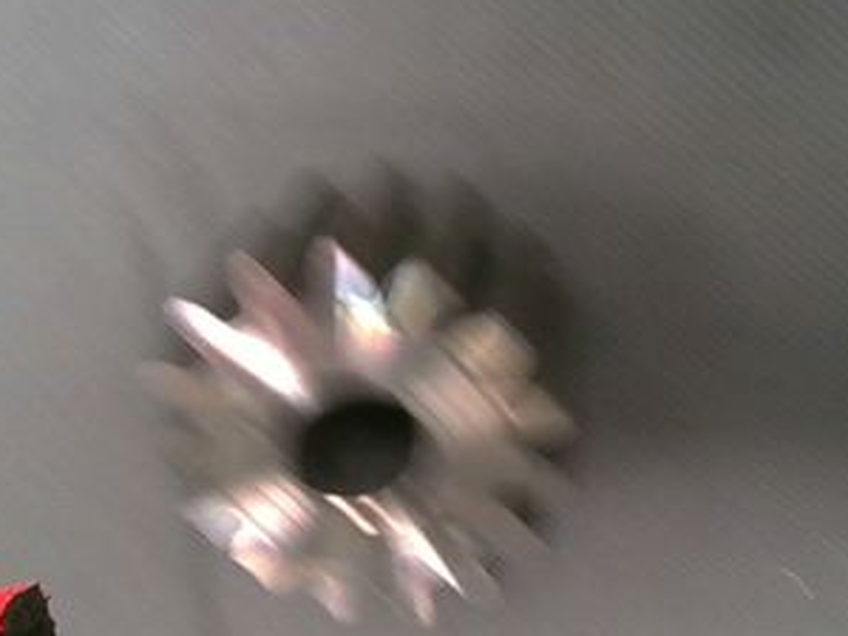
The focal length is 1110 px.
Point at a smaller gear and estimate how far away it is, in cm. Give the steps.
Location: (378, 430)
Edge pixels: (189, 480), (535, 379)
Size in pixels = sqrt((535 - 189)^2 + (480 - 379)^2) = 360 px
Actual size ≈ 3.9 cm
Depth = focal length * actual size / size in pixels = 1110 * 3.9 / 360 = 12.0 cm
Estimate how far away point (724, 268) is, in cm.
12.7
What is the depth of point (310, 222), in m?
0.127
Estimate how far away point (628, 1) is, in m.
0.114
